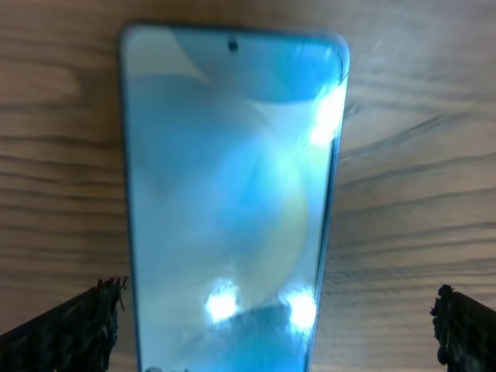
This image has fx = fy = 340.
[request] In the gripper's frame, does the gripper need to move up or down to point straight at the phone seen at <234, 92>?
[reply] Up
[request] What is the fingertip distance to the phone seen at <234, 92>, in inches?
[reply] About 3 inches
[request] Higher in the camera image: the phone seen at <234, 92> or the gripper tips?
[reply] The phone seen at <234, 92>
